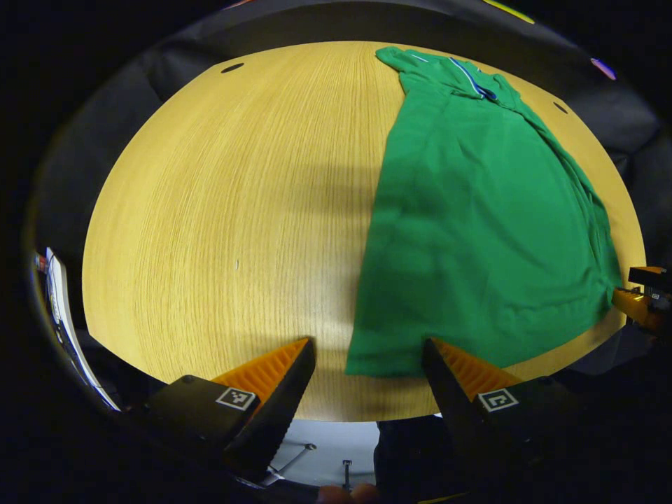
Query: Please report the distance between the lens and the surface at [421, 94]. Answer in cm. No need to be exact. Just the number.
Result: 19
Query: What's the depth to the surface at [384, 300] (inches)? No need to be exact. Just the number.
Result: 6
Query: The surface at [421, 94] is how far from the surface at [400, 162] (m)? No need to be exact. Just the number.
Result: 0.14
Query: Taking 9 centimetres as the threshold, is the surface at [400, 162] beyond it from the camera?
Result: yes
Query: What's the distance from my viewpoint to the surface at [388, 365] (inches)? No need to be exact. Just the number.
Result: 5
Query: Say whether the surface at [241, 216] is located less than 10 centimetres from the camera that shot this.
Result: no
